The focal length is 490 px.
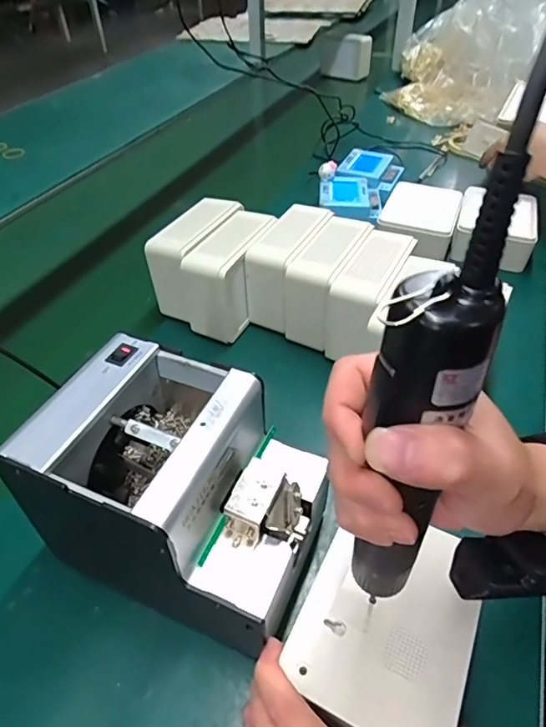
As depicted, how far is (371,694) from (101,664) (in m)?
0.187

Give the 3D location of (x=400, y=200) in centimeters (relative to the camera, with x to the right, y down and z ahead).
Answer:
(20.0, -25.6, 76.6)

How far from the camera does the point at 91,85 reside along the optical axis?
4.425 feet

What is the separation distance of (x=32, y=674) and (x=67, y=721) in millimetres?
42

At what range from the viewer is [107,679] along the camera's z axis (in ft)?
1.099

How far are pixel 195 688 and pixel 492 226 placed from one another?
1.109ft

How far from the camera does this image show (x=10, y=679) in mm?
336

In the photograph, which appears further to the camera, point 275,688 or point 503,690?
point 503,690

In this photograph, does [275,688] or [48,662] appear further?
[48,662]

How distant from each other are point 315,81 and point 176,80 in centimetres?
41.8

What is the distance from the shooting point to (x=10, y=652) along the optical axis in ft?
1.143

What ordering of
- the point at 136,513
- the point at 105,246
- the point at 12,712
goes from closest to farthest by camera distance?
the point at 136,513
the point at 12,712
the point at 105,246

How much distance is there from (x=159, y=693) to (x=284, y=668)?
100 millimetres

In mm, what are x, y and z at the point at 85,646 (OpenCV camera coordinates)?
(-134, 203, 350)

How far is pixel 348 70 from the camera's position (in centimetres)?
139.9

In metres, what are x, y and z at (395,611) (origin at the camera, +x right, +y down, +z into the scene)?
(0.077, 0.157, 0.309)

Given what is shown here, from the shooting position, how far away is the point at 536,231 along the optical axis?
70.4 cm

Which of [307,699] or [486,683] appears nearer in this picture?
[307,699]

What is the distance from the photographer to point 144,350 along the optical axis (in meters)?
0.355

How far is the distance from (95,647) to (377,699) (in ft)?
0.655

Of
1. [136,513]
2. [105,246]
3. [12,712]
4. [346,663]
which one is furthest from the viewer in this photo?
[105,246]

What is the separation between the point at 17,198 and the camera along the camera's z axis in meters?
0.912

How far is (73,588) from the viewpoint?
0.375 meters
